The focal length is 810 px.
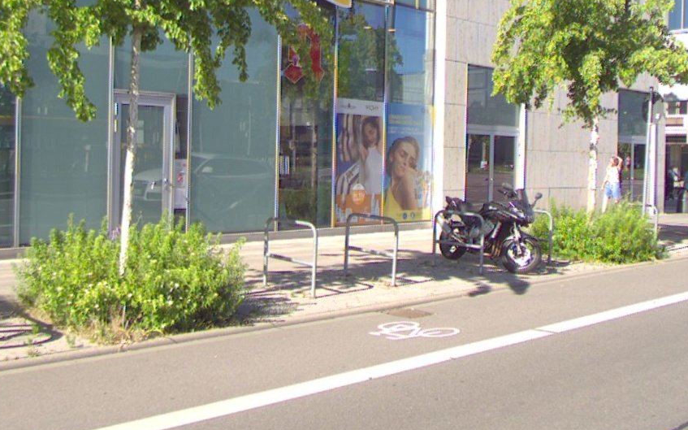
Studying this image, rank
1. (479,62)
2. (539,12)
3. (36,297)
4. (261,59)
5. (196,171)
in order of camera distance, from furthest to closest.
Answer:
(479,62), (539,12), (261,59), (196,171), (36,297)

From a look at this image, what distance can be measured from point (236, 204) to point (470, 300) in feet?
17.1

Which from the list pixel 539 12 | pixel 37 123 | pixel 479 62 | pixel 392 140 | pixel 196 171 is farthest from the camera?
pixel 479 62

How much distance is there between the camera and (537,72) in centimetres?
1559

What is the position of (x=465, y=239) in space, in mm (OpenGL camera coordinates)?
(1742, -326, -12322)

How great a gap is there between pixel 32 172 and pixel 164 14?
3971mm

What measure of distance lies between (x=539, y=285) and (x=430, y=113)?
282 inches

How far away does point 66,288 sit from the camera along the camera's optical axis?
7.02 meters

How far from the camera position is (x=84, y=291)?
7.19 metres

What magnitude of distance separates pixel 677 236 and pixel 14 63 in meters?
15.8

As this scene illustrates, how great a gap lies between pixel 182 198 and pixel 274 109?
8.20ft

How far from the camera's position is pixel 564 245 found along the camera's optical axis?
15.0 meters

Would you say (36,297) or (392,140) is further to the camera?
(392,140)

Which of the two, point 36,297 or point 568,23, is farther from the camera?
point 568,23

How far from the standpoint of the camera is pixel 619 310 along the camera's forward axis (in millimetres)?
9328

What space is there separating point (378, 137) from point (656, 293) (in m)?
6.98

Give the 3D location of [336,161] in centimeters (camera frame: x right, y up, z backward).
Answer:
(-17, 100, -1558)

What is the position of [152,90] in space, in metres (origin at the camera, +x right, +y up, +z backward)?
(-3.02, 1.88, -12.32)

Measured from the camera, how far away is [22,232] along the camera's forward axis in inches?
430

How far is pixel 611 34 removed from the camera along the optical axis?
53.0ft

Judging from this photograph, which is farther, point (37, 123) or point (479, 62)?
point (479, 62)

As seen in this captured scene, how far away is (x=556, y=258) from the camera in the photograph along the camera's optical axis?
547 inches

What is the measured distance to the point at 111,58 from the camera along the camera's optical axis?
38.2 ft
